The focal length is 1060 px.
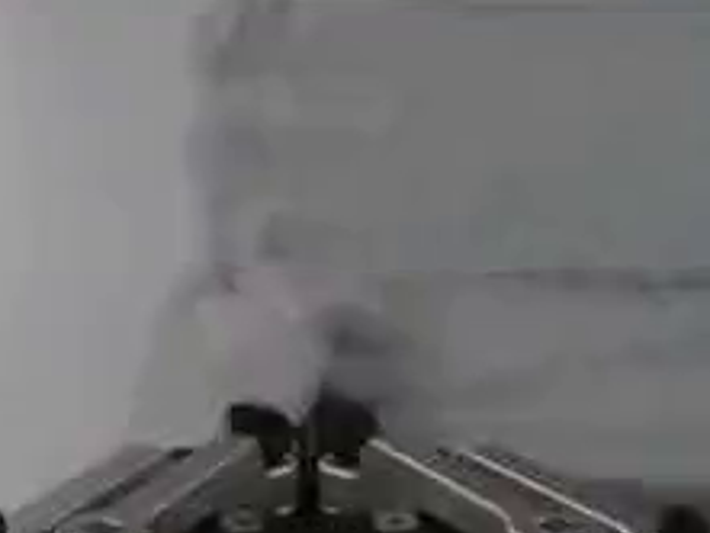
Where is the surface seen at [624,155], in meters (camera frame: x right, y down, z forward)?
(0.095, -0.040, 0.389)

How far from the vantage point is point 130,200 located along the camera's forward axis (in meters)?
0.366

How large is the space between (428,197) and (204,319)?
95 millimetres

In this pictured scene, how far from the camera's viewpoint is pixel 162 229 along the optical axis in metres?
0.353

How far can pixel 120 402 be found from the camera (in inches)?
11.53

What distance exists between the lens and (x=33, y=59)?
0.445 meters

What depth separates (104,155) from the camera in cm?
38.8

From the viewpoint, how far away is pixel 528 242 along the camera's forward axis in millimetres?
346

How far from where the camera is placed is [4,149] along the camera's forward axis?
391 mm

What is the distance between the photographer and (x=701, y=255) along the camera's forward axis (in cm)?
34.1

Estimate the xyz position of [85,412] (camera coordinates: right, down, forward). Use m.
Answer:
(-0.075, 0.040, 0.291)

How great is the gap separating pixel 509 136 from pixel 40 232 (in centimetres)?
17.3

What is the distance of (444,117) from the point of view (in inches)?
16.13

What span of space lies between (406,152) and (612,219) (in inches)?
3.01

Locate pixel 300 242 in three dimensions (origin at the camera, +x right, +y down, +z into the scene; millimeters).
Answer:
(-19, -8, 344)
